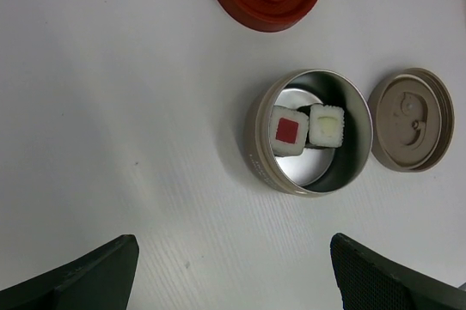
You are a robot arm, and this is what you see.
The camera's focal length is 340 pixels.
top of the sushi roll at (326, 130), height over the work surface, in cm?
2.9
